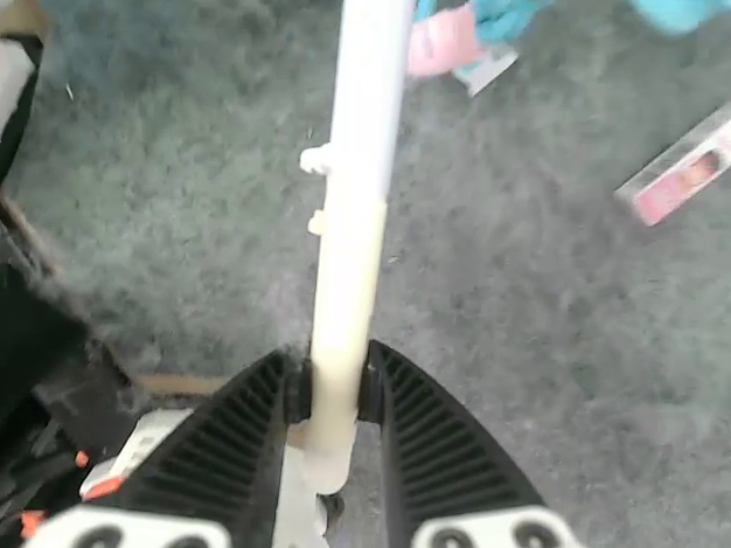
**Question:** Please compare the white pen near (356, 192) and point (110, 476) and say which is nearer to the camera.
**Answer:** The white pen near (356, 192).

